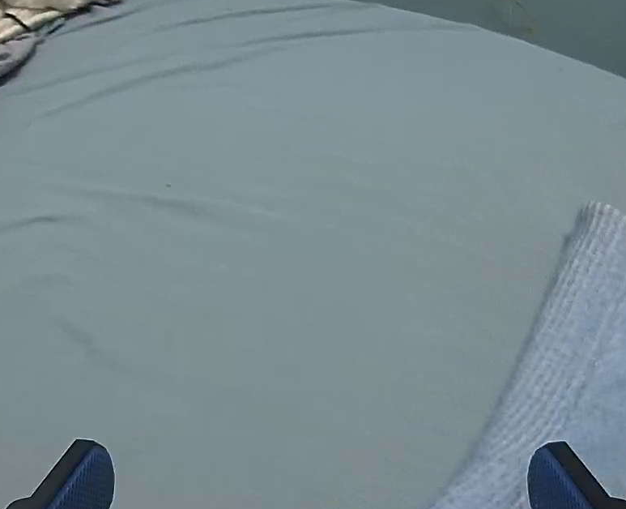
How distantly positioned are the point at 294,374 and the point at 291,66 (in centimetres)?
41.1

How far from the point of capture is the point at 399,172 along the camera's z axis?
44.9 centimetres

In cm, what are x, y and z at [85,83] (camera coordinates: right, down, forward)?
(-29.3, -22.6, 57.3)

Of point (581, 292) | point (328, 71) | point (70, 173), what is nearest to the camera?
point (581, 292)

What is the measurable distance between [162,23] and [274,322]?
574mm

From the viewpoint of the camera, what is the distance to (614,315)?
33.5 cm

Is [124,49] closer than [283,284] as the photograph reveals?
No

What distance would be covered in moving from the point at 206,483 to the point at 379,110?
0.407 m

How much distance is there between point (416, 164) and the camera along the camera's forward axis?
0.458m

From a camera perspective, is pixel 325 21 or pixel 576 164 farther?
pixel 325 21

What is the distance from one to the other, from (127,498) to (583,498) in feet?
0.851

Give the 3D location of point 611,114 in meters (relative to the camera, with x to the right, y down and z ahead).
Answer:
(0.390, -0.192, 0.556)

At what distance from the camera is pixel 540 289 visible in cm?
35.5

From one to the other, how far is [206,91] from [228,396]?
1.225 feet

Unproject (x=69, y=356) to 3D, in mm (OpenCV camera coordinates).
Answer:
(-173, 69, 318)

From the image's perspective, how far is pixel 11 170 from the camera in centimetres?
45.8

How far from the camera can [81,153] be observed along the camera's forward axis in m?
0.470

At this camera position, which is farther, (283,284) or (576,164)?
(576,164)

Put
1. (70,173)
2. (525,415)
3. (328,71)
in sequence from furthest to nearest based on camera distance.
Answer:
(328,71) > (70,173) > (525,415)

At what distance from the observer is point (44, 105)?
540mm

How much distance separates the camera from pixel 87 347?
323 mm

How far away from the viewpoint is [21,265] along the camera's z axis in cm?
37.2

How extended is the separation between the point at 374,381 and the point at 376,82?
0.379m
